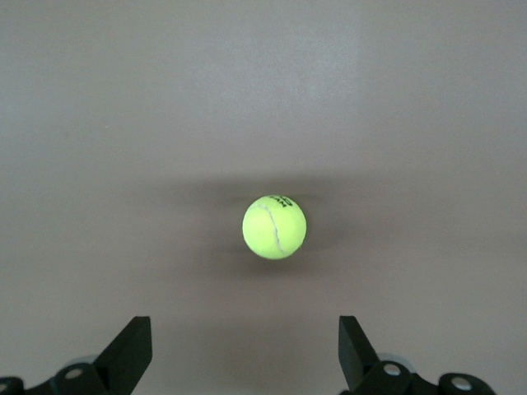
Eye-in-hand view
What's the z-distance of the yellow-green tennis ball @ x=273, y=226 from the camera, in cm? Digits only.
30.9
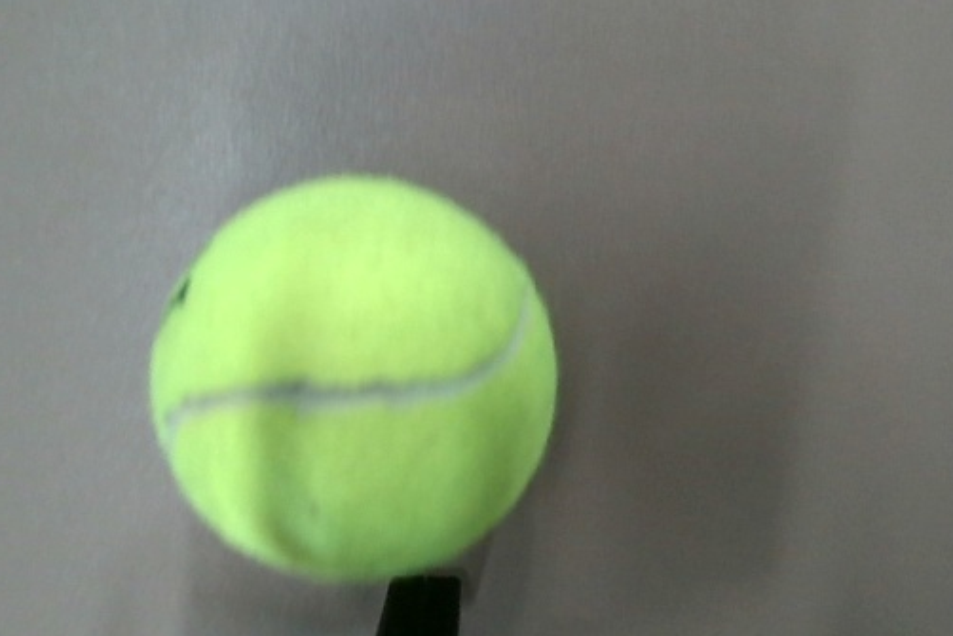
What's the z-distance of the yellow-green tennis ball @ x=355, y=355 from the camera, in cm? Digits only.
9.7
